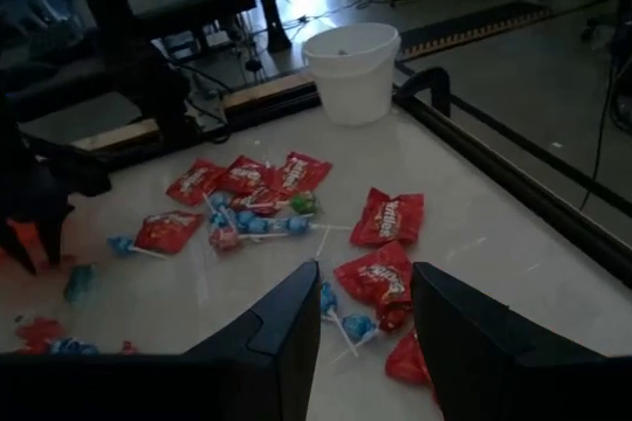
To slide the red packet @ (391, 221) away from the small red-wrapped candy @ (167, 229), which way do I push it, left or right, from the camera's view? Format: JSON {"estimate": "right"}
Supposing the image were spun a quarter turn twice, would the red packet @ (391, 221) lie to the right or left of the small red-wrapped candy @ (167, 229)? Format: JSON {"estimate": "left"}
